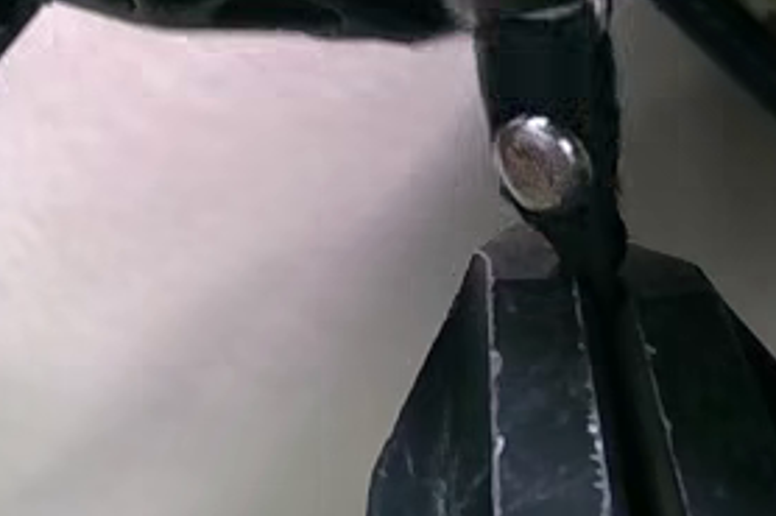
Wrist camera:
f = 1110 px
[request] How far does the zipper pull strap near (554, 126) extend at its longest?
[reply] 1.9 cm
